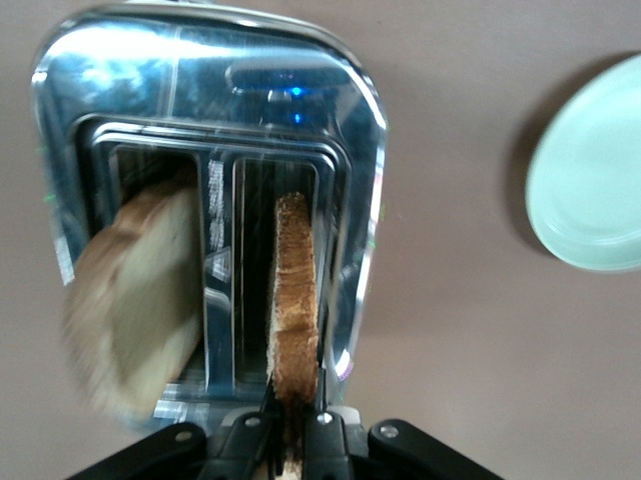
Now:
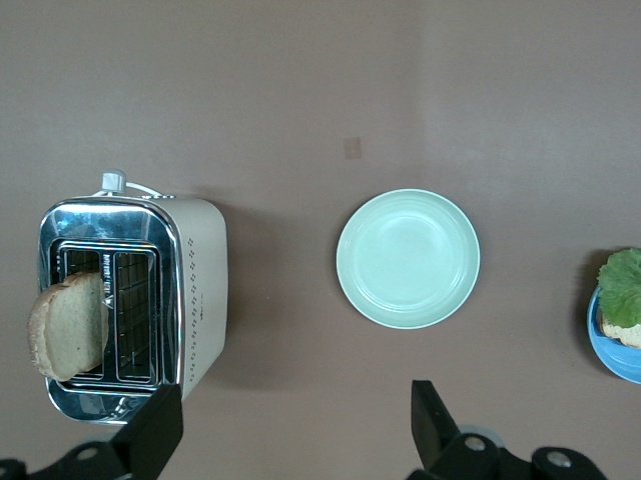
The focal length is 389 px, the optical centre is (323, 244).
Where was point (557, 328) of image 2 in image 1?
out of view
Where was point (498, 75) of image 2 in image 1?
out of view
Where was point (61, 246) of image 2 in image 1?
[100, 136]
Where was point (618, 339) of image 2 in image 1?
out of view
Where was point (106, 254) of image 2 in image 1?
[216, 161]
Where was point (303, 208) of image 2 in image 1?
[484, 71]
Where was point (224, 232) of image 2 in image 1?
hidden
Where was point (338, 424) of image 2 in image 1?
[457, 371]
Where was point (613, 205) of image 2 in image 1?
out of view
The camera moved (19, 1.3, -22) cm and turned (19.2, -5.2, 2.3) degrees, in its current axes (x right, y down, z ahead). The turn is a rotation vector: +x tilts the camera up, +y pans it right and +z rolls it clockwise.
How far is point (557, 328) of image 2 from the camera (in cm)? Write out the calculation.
In image 1: out of view, so can't triangulate
Estimated depth: about 56.7 cm
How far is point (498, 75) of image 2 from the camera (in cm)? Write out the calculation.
In image 1: out of view, so can't triangulate
Estimated depth: about 52.7 cm
